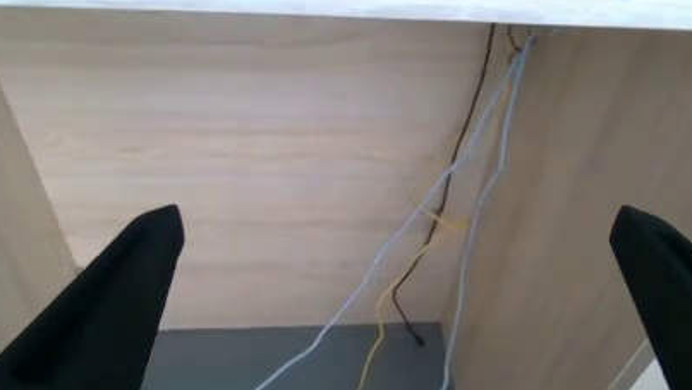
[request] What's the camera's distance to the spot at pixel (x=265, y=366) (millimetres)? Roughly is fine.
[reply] The camera is 1116 mm from the spot at pixel (x=265, y=366).
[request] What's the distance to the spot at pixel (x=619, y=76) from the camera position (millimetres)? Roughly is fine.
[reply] 579 mm from the camera.
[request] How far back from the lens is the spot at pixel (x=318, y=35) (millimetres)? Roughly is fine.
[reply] Depth: 776 mm.
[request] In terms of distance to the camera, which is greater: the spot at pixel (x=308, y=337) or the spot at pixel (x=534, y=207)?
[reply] It's the spot at pixel (x=308, y=337).
